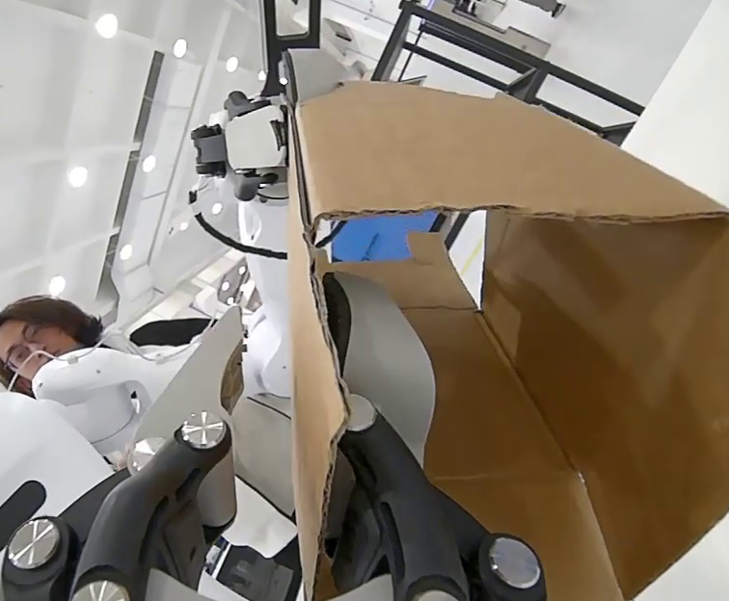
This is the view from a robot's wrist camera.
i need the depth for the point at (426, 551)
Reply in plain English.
The z-distance from the camera to the point at (426, 551) is 0.07 m.
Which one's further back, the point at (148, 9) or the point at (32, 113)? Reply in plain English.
Of the point at (148, 9) and the point at (32, 113), the one sitting further away is the point at (148, 9).
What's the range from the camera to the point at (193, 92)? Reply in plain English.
The depth of the point at (193, 92) is 4.62 m.
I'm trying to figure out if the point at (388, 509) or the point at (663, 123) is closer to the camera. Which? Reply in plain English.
Comparing the point at (388, 509) and the point at (663, 123), the smaller distance from the camera belongs to the point at (388, 509).
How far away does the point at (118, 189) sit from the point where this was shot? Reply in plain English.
The depth of the point at (118, 189) is 4.16 m.
